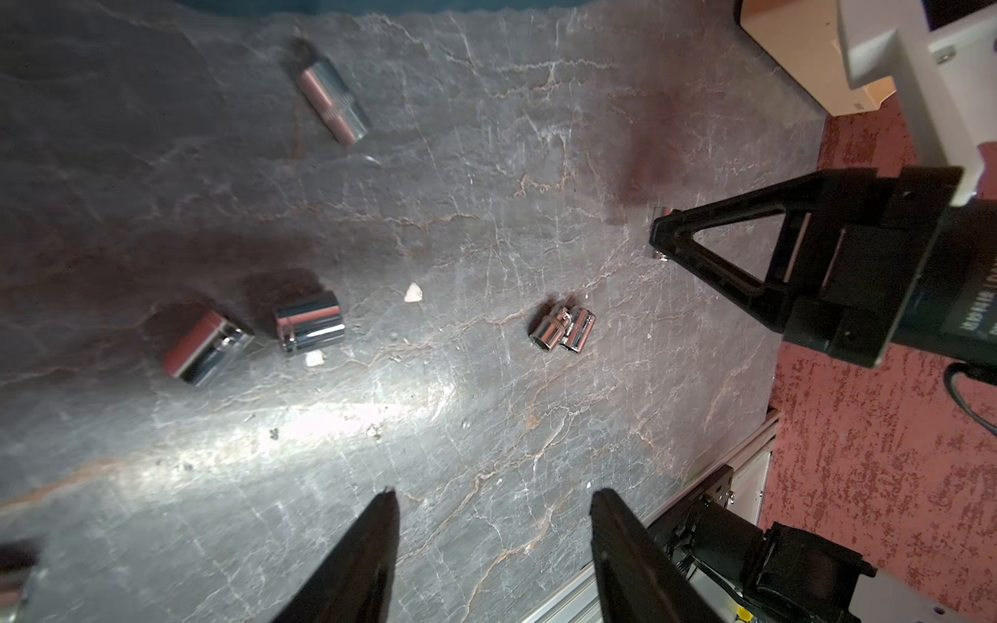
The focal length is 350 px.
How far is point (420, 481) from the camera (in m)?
0.185
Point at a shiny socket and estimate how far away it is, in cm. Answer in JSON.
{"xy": [309, 321], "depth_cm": 12.3}
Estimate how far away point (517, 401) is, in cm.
21.8
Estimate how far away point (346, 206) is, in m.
0.140
